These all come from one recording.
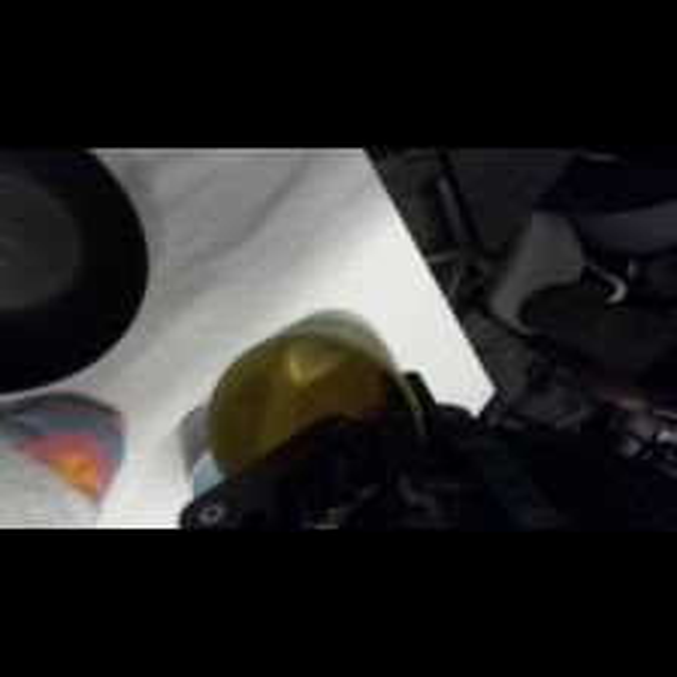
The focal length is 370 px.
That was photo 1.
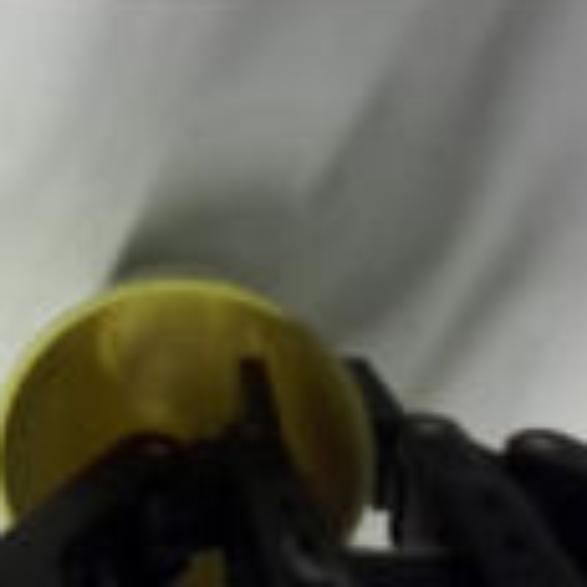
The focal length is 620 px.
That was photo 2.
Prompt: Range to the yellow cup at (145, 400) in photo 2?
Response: 18.6 cm

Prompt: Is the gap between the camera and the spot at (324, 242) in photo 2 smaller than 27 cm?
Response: yep

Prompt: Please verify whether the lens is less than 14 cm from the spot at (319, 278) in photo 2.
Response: nope

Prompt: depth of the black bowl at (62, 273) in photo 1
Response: 27.6 cm

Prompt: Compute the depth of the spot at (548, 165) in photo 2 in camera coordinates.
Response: 20.1 cm

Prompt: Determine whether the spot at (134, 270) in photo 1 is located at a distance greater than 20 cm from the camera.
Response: yep

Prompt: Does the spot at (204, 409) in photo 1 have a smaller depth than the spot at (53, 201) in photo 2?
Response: nope

